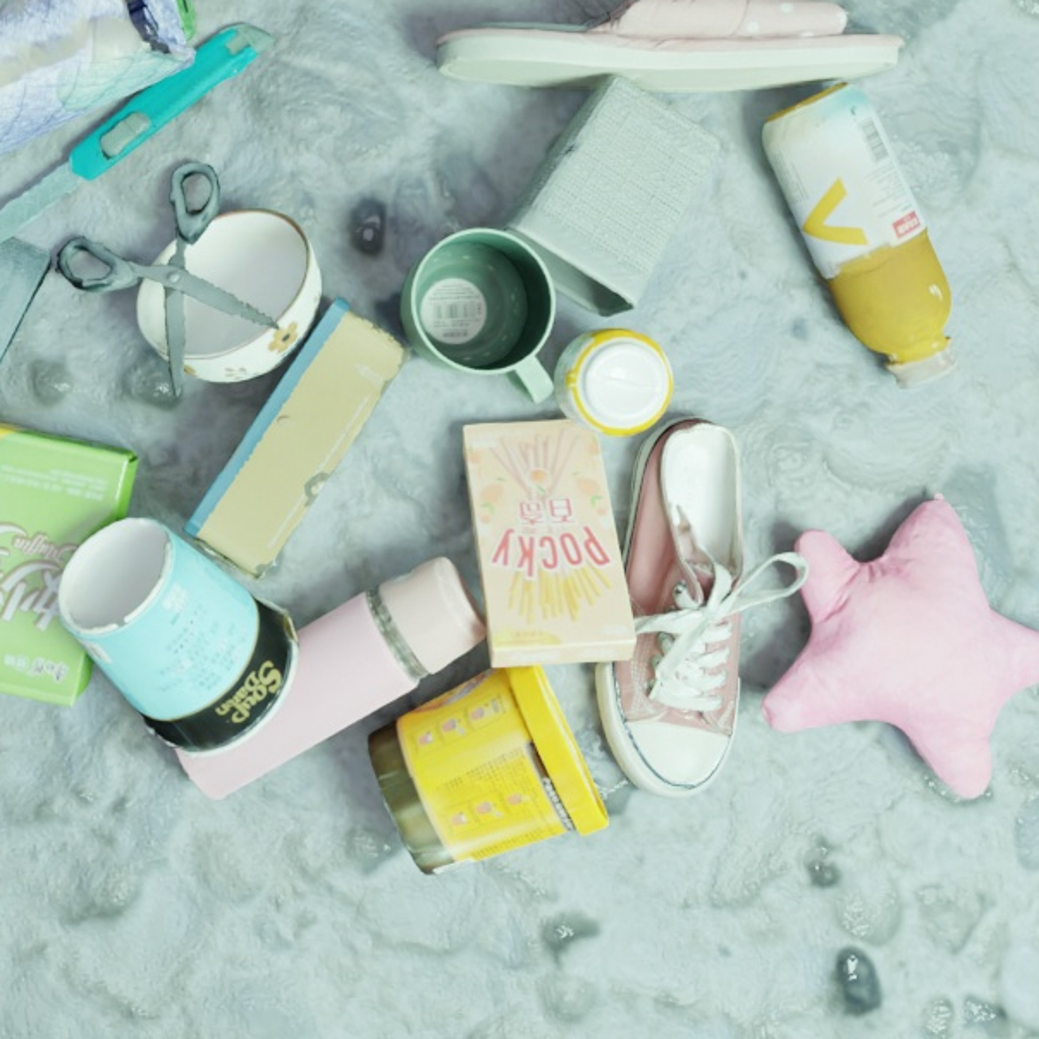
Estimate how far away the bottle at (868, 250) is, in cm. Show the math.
Opposite edges: (806, 97), (926, 380)
Real span parallel to the image plane ≈ 18.9 cm
Span in the image = sqrt((926 - 806)^2 + (380 - 97)^2) = 307 px
Focal length ≈ 1580 px
Depth = focal length * real span / span in the image = 1580 * 18.9 / 307 = 97.3 cm
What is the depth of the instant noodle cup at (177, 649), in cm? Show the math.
Opposite edges: (87, 538), (266, 718)
Real span parallel to the image plane ≈ 14.8 cm
Span in the image = sqrt((266 - 87)^2 + (718 - 538)^2) = 254 px
Depth = focal length * real span / span in the image = 1580 * 14.8 / 254 = 92.1 cm
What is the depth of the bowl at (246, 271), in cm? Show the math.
Opposite edges: (158, 353), (300, 226)
Real span parallel to the image plane ≈ 11.5 cm
Span in the image = sqrt((300 - 158)^2 + (353 - 226)^2) = 191 px
Depth = focal length * real span / span in the image = 1580 * 11.5 / 191 = 95.1 cm
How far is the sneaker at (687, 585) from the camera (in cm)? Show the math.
Opposite edges: (727, 428), (653, 792)
Real span parallel to the image plane ≈ 22.7 cm
Span in the image = sqrt((727 - 653)^2 + (792 - 428)^2) = 371 px
Depth = focal length * real span / span in the image = 1580 * 22.7 / 371 = 96.7 cm
